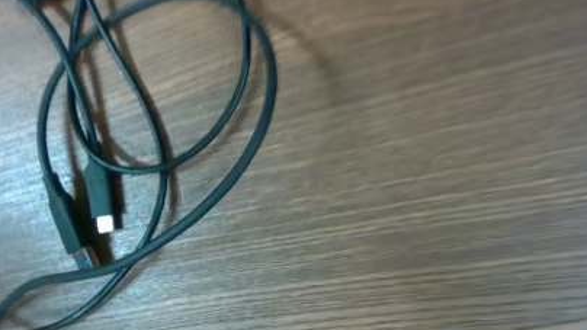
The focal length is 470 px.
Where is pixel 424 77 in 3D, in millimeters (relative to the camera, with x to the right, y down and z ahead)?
(49, -33, 184)

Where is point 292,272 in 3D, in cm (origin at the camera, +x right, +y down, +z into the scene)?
(-0.1, 4.3, 18.8)

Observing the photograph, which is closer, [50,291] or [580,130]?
[580,130]

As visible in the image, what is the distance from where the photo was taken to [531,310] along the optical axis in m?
0.172

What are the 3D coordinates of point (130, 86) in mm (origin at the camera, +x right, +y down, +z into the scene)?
(-74, -35, 208)

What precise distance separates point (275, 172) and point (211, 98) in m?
0.042

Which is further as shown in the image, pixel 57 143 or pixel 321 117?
pixel 57 143

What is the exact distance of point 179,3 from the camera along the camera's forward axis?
0.676 feet

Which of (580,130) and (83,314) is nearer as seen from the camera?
(580,130)

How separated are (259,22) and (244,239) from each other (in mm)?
90

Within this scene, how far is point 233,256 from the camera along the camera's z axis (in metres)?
0.193

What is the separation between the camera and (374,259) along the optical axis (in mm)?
183

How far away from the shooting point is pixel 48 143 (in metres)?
0.215

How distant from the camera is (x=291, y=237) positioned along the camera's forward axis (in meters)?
0.189

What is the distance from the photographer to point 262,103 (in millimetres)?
196

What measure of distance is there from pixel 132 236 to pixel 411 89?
0.432 ft

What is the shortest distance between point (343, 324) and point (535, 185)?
0.283 ft

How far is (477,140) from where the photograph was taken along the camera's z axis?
0.587 feet

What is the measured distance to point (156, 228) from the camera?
20.0 centimetres

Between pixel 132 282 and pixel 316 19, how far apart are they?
0.448 ft

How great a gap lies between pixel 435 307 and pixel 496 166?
2.21 inches
